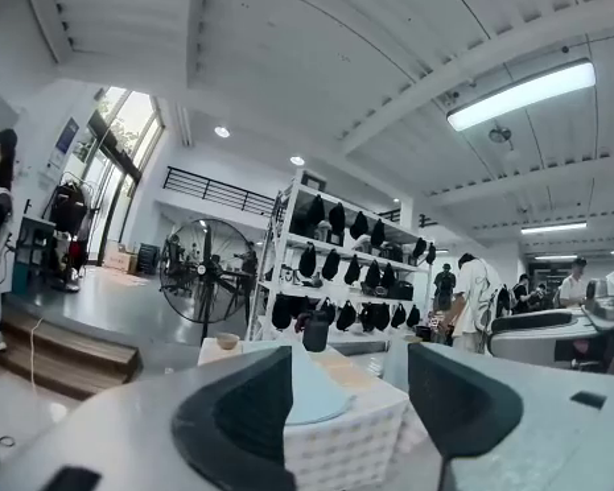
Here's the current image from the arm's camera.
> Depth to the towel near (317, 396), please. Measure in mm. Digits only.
562
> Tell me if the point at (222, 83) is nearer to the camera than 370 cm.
Yep
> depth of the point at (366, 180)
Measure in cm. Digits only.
274.7
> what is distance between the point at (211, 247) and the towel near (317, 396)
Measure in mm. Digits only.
1343
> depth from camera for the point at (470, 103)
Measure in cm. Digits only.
102.1
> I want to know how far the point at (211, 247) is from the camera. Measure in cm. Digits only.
155.8
